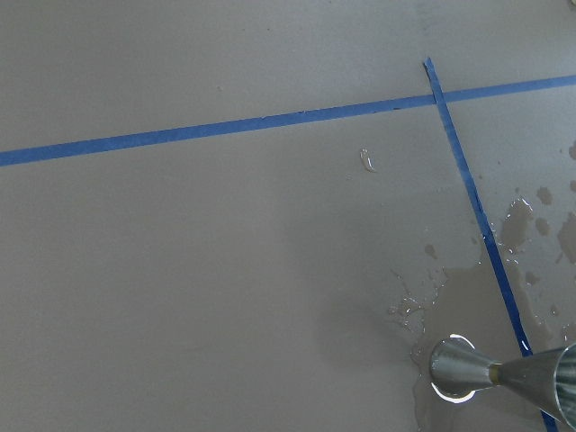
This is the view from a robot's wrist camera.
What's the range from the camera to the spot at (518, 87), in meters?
about 0.408 m

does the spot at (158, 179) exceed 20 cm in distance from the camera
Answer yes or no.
yes

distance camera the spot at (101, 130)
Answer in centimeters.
about 29.8 cm

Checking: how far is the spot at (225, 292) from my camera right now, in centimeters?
about 29.5 cm

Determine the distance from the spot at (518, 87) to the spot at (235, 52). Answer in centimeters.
about 27.7 cm

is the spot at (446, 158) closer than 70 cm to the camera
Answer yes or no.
yes

